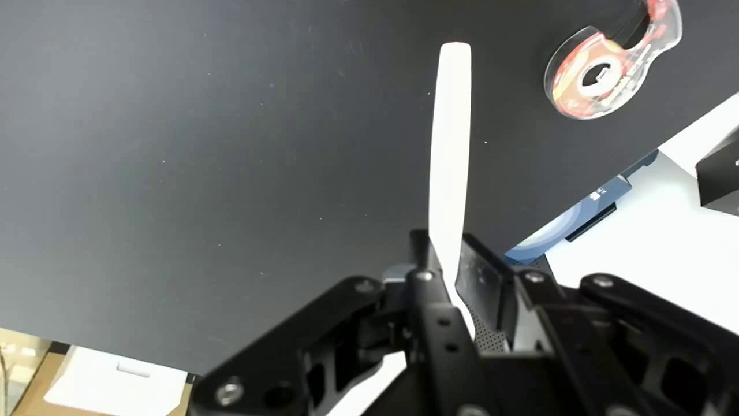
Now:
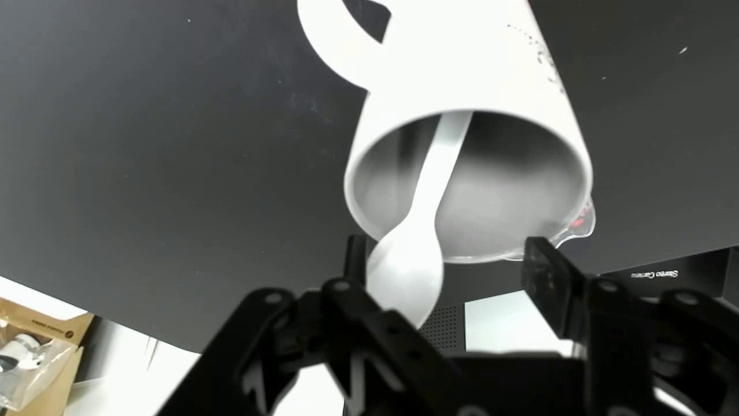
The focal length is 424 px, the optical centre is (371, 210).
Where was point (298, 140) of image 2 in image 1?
[320, 40]
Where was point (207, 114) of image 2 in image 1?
[221, 42]
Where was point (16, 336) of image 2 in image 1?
out of view
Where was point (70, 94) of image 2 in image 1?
[87, 69]
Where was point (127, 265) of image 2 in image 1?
[192, 287]
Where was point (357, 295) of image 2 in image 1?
on the gripper
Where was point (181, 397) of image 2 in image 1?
on the gripper
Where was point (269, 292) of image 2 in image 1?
on the gripper
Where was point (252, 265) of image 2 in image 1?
[315, 242]
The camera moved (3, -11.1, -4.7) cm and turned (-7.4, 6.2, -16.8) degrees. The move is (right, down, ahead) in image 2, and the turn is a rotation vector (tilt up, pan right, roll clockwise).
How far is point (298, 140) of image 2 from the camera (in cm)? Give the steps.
Match in image 1: (320, 40)
Lens distortion: small
With the camera's turn undone = (320, 40) rotated by (7.4, -6.2, 16.8) degrees = (333, -45)
Parallax in y = -45 - 140 = -185 px
Pixels from centre = -45 - 210 = -255 px
Depth = (focal length * move down - pixels from centre * move ahead) / parallax = (424 * (-11.1) - (-255) * (-4.7)) / (-185) = (-4706.4 - 1198.5) / (-185) = -5904.9 / (-185) = 31.9 cm
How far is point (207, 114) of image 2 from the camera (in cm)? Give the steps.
Match in image 1: (221, 42)
Lens distortion: small
With the camera's turn undone = (221, 42) rotated by (7.4, -6.2, 16.8) degrees = (226, -82)
Parallax in y = -82 - 114 = -196 px
Pixels from centre = -82 - 210 = -292 px
Depth = (focal length * move down - pixels from centre * move ahead) / parallax = (424 * (-11.1) - (-292) * (-4.7)) / (-196) = (-4706.4 - 1372.4) / (-196) = -6078.8 / (-196) = 31.0 cm
